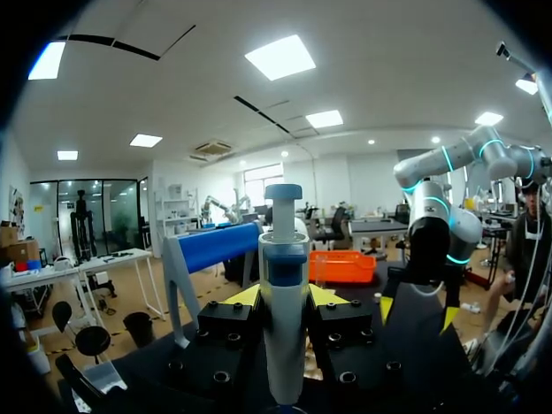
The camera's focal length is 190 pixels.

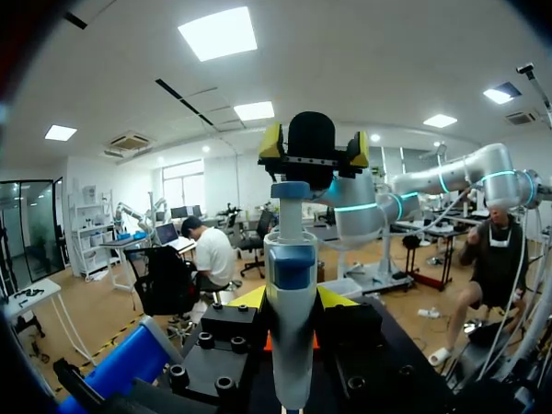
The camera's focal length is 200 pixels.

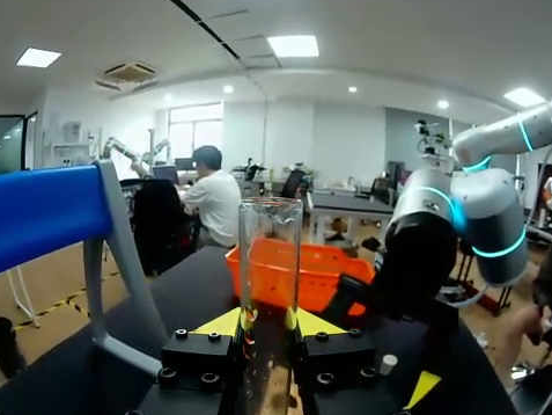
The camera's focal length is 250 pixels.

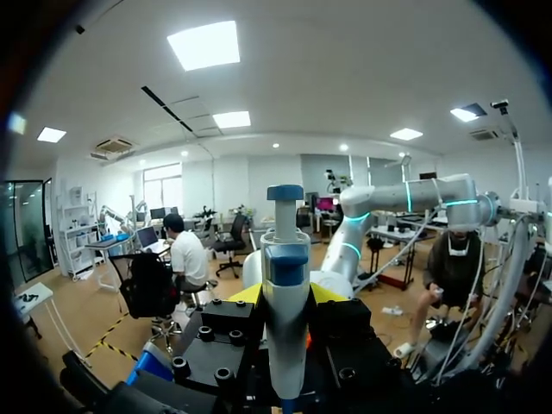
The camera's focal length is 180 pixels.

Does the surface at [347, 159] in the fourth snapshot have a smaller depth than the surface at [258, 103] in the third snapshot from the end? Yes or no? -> no
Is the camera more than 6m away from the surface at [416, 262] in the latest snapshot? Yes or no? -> no
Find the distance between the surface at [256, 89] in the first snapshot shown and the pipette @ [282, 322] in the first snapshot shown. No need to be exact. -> about 2.6m
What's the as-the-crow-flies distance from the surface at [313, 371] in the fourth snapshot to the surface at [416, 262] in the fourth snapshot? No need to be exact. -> about 3.3m
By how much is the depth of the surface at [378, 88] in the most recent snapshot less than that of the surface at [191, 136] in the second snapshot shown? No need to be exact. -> 2.0m
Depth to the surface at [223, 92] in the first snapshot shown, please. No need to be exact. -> about 2.1m
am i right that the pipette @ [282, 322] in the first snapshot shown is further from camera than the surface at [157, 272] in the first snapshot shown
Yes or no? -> no
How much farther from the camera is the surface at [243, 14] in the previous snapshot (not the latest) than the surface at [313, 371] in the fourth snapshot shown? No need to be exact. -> 1.6m
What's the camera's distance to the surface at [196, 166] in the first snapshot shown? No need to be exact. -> about 5.3m
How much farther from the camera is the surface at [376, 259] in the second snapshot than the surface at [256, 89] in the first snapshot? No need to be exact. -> 0.9m
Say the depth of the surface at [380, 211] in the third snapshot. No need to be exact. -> about 1.7m
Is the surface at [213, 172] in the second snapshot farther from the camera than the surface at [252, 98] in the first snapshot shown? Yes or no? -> yes
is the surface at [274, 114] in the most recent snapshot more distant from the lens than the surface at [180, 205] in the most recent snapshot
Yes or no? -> no
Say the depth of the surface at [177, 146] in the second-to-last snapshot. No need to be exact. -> about 5.7m
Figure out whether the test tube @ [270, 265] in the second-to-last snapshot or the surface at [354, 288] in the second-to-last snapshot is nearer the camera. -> the test tube @ [270, 265] in the second-to-last snapshot
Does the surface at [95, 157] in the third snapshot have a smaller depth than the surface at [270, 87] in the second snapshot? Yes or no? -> no
